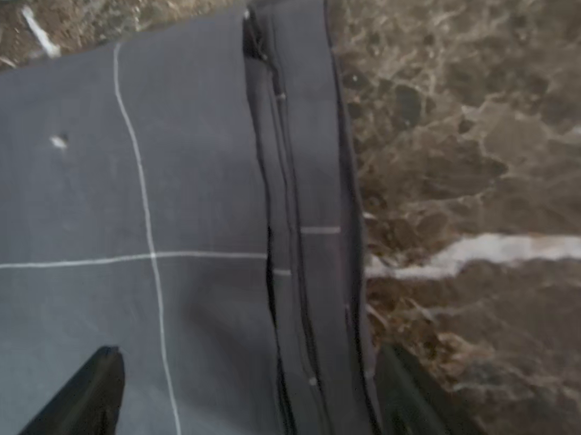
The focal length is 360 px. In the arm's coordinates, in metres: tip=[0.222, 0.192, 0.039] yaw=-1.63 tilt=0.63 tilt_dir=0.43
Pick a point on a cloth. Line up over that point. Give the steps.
Cloth: at (247, 396)
Going straight down, the gripper lands at: (263, 344)
Gap right in the picture ≈ -0.006 m
Gap up in the picture ≈ -0.015 m
Picture right, in the arm's axes = (cos(yaw), sin(yaw)) = (cos(-1.63), sin(-1.63)) = (-0.059, -0.998)
Picture up, in the arm's axes = (-sin(yaw), cos(yaw)) = (0.998, -0.059)
Move = gap right × picture right + gap up × picture up = -0.006 × (-0.059, -0.998) + (-0.015) × (0.998, -0.059) = (-0.015, 0.007) m
Target = tip + move = (0.222, 0.192) + (-0.015, 0.007) = (0.207, 0.199) m
Distance to move = √((-0.015)² + 0.007²) = 0.017 m
Lined up before moving (within 0.02 m)? 0.017 < 0.02, so yes
